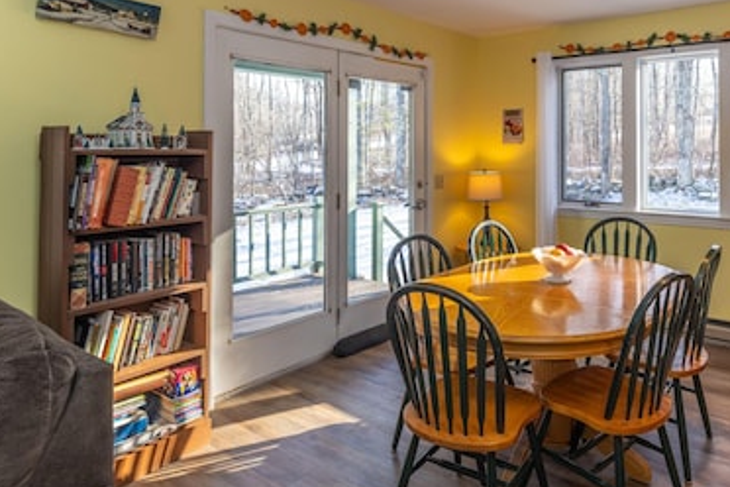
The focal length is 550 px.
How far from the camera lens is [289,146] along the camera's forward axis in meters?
3.56

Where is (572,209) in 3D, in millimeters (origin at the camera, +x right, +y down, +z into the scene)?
(1722, -284, 4310)

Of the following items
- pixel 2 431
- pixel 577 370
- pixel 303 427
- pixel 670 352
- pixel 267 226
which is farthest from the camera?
pixel 267 226

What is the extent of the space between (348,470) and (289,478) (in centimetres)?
25

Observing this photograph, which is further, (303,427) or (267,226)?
(267,226)

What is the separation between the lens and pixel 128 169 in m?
2.49

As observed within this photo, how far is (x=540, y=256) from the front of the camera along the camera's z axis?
262 cm

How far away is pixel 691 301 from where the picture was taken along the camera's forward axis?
191 centimetres

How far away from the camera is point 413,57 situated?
4181mm

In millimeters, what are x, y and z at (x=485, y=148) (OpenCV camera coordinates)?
(1110, -871, 4806)

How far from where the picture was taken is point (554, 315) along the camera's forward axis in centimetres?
208

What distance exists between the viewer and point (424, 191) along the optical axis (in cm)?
444

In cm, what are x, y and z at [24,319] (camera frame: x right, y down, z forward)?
(-91, 19, 173)

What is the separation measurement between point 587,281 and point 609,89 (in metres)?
2.23

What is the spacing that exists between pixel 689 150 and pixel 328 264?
2739 mm

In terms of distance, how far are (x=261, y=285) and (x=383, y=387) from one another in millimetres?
983

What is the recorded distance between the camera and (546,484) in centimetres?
220

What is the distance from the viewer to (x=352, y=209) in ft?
13.0

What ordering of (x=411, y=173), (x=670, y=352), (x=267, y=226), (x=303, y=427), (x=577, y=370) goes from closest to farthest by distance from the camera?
1. (x=670, y=352)
2. (x=577, y=370)
3. (x=303, y=427)
4. (x=267, y=226)
5. (x=411, y=173)

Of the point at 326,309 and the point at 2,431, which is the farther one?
the point at 326,309

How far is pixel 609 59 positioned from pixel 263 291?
305cm

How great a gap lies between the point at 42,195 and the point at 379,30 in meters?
2.40

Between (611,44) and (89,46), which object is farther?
(611,44)
